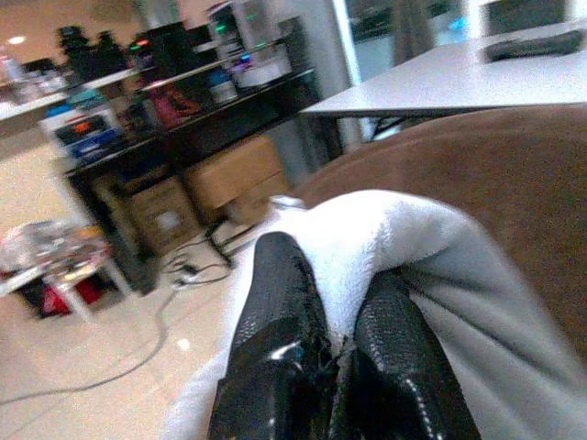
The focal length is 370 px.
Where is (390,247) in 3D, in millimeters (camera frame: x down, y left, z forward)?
(6, -19, 74)

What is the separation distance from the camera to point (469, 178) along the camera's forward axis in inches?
21.94

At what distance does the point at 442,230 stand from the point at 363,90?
1.033 metres

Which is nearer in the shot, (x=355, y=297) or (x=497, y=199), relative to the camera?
(x=355, y=297)

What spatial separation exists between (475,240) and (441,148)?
0.551m

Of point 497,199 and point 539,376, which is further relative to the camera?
point 497,199

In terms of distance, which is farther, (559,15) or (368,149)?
(559,15)

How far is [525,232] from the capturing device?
0.483 metres

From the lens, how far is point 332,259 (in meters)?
0.072

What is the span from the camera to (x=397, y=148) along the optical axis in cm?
67.1

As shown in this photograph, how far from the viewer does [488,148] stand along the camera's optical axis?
1.784ft

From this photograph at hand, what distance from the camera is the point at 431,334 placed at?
61 mm

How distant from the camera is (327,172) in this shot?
74.0 centimetres

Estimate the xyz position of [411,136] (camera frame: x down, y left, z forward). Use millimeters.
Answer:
(-146, -212, 669)

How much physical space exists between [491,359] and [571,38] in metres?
0.941

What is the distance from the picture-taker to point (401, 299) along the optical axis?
0.218 ft

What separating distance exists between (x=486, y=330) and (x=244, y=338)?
76 mm

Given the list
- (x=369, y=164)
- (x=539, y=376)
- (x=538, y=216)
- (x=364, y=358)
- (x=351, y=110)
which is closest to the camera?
(x=364, y=358)

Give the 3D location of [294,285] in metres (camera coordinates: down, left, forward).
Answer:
(0.012, 0.000, 0.065)

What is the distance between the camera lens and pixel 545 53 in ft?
2.660

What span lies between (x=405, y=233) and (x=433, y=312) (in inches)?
1.45

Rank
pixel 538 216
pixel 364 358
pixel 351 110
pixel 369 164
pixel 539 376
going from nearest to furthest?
pixel 364 358, pixel 539 376, pixel 538 216, pixel 369 164, pixel 351 110

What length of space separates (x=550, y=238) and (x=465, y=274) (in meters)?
0.440
